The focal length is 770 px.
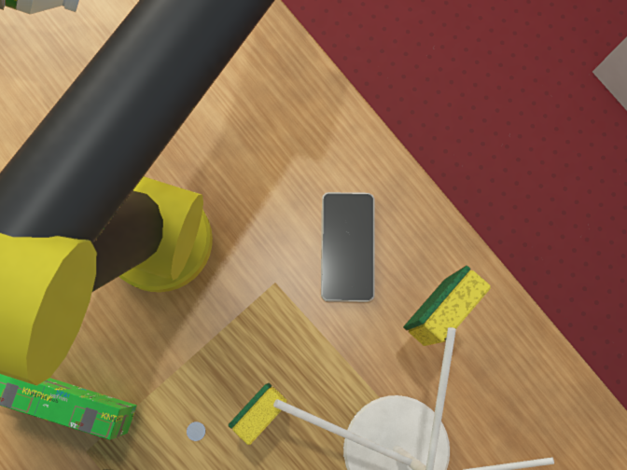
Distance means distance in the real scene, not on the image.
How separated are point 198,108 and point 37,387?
41.0 centimetres

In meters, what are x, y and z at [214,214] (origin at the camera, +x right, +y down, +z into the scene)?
(-0.130, -0.026, 1.009)

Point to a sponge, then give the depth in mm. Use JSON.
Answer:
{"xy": [257, 414], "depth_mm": 776}

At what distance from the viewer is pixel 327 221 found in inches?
39.47

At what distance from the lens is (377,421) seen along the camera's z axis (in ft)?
3.125

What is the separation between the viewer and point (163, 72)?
0.543 meters

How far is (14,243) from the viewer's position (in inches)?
19.50

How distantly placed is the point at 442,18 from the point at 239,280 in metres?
1.226

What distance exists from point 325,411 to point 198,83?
532 mm

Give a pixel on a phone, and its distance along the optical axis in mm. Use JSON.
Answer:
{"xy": [348, 247], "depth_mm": 997}

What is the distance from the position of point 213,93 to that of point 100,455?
1.603 ft

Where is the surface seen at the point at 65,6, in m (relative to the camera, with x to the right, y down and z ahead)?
(-0.268, -0.248, 0.835)

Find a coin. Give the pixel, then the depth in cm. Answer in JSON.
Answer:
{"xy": [195, 431], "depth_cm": 95.8}

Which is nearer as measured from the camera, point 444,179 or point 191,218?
point 191,218

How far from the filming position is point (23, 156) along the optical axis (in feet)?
1.714

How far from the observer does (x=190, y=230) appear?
2.895 ft

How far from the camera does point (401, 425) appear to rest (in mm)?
952

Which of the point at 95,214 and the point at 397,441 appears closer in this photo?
the point at 95,214

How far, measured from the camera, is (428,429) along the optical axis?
952 mm
